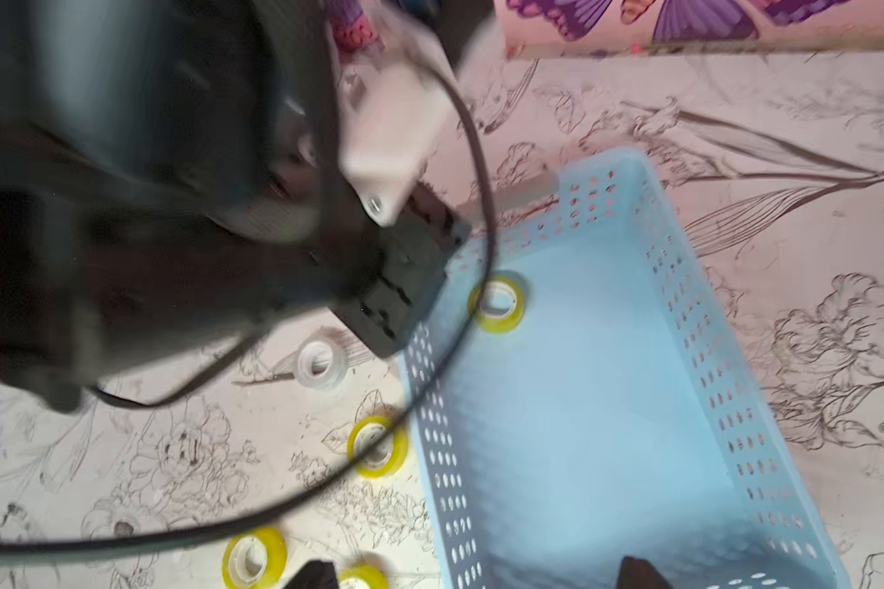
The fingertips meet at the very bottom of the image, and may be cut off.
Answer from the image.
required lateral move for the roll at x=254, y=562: left
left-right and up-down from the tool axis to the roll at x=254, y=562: left: 19.3 cm, down: 24.5 cm
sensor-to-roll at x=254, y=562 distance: 38.0 cm
